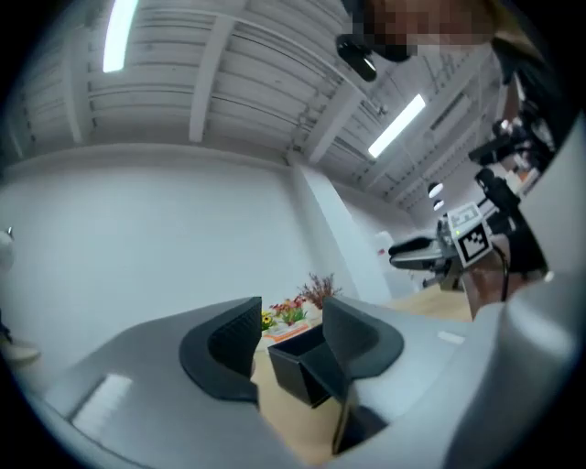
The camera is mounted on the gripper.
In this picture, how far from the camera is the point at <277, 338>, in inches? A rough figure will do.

About 14 in.

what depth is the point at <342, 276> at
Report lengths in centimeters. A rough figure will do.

Looks like 119 cm.

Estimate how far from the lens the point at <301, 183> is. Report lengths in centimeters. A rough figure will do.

Looks like 172 cm.

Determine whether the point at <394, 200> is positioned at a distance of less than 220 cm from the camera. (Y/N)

N

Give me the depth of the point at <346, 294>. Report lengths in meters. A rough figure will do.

About 1.14 m from the camera.

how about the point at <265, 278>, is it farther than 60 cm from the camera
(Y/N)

Y

